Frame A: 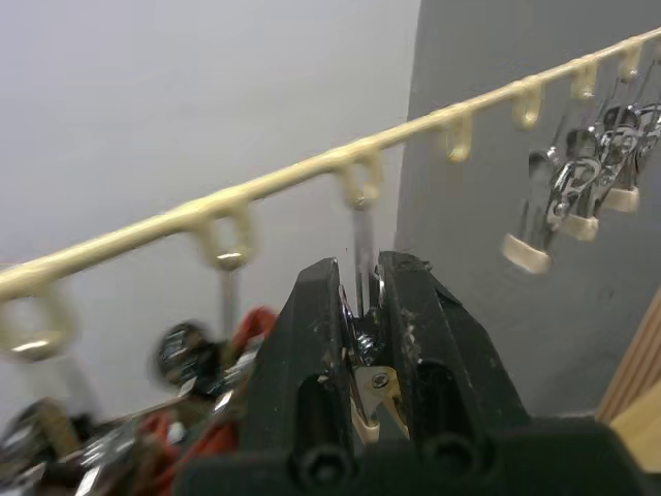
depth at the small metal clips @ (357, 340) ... 89 mm
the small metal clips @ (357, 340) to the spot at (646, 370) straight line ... 444 mm
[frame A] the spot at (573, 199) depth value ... 154 mm
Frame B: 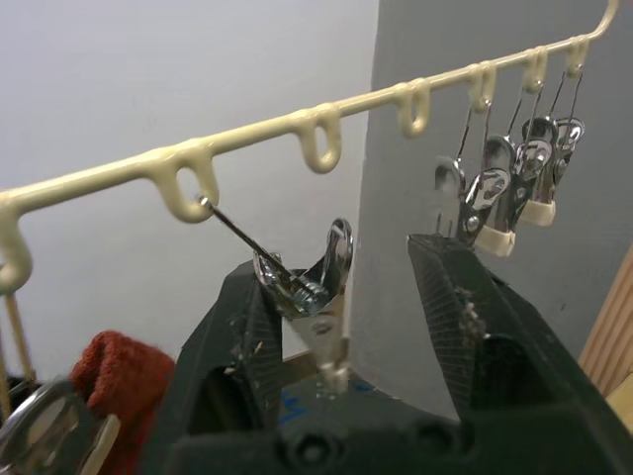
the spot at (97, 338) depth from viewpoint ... 100 mm
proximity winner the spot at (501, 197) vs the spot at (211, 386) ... The spot at (211, 386)
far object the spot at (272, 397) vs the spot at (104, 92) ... The spot at (104, 92)
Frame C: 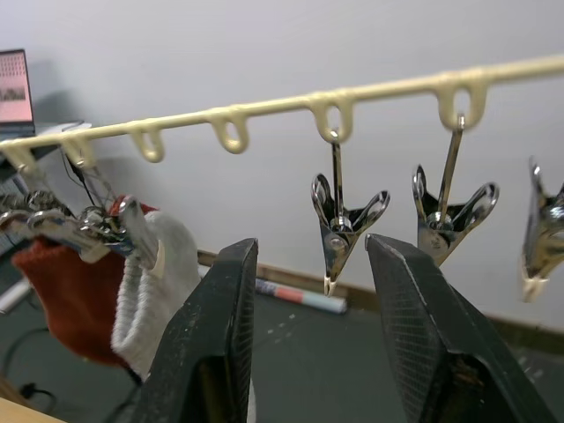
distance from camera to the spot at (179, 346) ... 62 mm
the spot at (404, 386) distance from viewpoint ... 75 mm
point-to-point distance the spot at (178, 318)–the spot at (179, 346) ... 8 mm
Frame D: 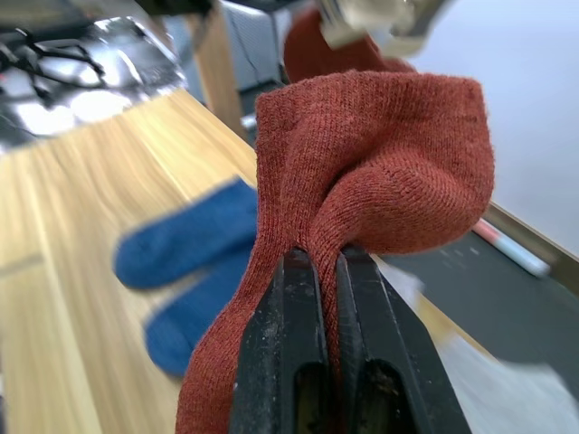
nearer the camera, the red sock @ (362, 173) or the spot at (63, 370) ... The red sock @ (362, 173)
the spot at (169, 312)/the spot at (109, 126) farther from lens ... The spot at (109, 126)
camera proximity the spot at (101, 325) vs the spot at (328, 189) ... The spot at (328, 189)
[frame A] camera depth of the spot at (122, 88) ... 678 mm
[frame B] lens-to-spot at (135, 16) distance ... 639 mm
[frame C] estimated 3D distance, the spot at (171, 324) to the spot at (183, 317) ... 3 mm
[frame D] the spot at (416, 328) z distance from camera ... 66 mm
